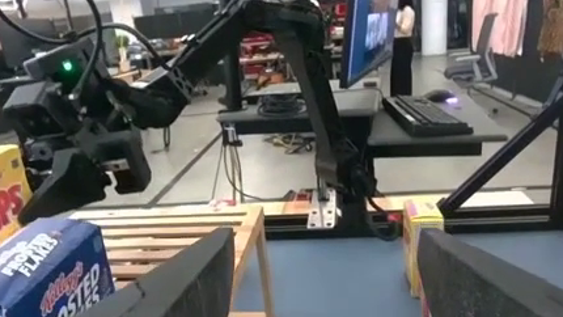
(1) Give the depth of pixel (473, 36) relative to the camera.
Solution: Its depth is about 497.0 centimeters.
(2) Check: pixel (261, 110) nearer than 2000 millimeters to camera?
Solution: yep
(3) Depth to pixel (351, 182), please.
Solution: Roughly 74.4 centimeters from the viewpoint.
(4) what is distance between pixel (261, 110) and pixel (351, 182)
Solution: Just about 55.4 centimeters.
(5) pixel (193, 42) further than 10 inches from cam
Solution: yep
